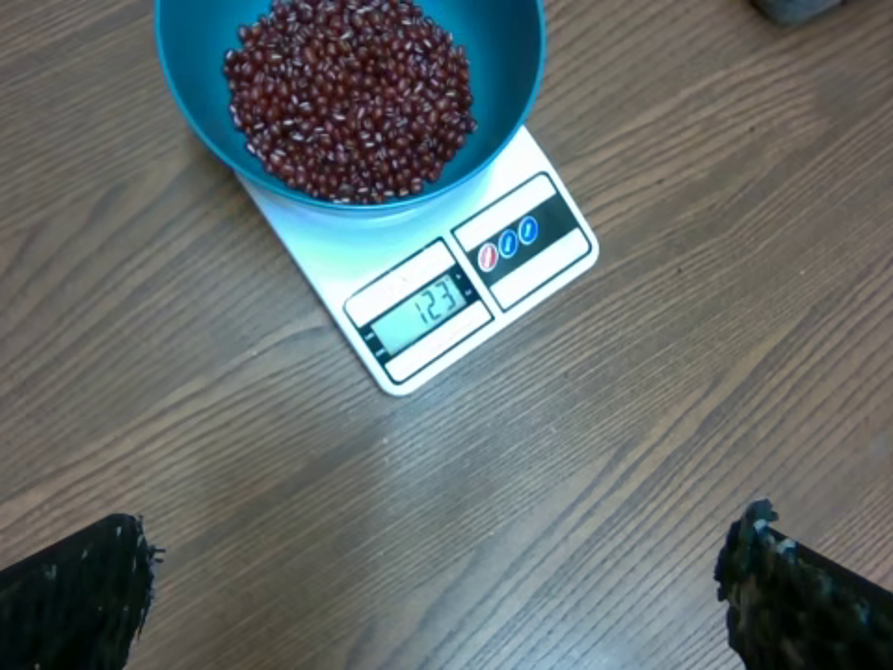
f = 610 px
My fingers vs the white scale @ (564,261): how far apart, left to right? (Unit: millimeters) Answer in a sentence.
Lining my fingers up with the white scale @ (564,261) takes a sideways move of 69 millimeters right.
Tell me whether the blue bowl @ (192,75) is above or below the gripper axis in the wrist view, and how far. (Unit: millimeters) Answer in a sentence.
To line the gripper up with the blue bowl @ (192,75) in its own frame, it must move 59 millimeters up.
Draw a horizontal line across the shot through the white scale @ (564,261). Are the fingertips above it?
No.
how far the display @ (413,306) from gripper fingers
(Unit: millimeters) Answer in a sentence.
Distance from the claw tips to the display @ (413,306) is estimated at 244 millimeters.
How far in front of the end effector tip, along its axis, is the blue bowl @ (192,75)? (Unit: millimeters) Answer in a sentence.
Counting only the direction the gripper points, the blue bowl @ (192,75) is ahead of the jaw tips by 223 millimeters.
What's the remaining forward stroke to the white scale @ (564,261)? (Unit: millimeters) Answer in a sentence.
The axial distance from the jaws to the white scale @ (564,261) is 263 millimeters.
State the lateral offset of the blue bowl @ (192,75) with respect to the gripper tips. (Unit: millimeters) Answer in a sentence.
The off-center distance of the blue bowl @ (192,75) from the gripper centerline is 113 millimeters left.
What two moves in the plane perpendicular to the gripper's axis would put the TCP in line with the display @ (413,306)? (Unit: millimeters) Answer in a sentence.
Aligning the claw with the display @ (413,306) in gripper coordinates takes 17 millimeters left and 60 millimeters down.
